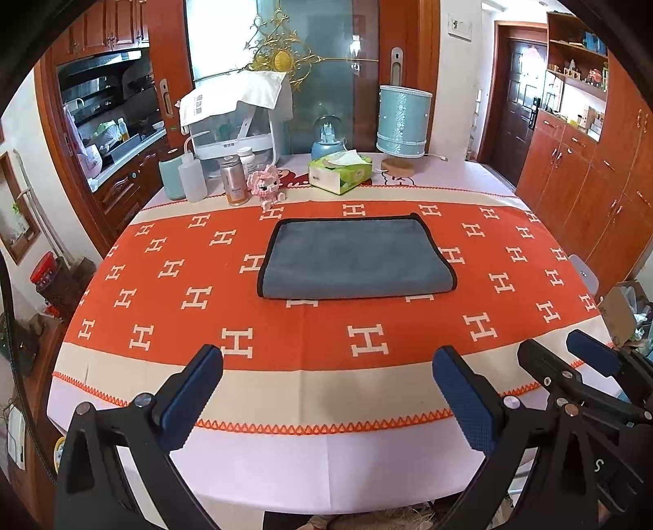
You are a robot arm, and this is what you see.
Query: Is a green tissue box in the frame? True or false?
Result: true
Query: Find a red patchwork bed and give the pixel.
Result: red patchwork bed not visible
